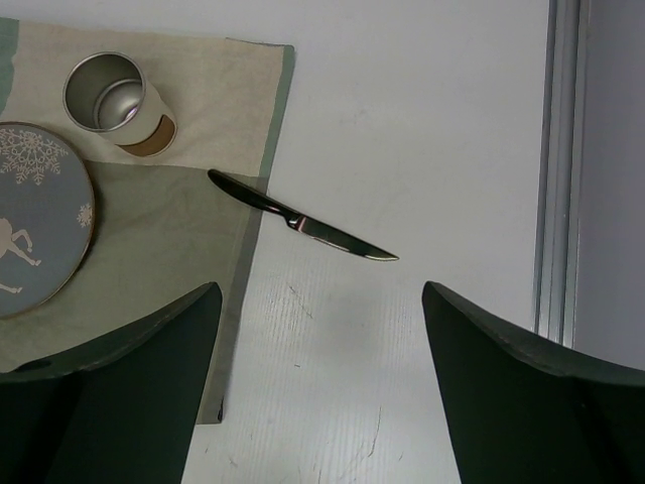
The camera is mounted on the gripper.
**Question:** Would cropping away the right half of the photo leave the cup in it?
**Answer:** Yes

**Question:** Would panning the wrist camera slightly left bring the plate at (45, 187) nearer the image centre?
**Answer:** Yes

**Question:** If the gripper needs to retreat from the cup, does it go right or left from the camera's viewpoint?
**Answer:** Right

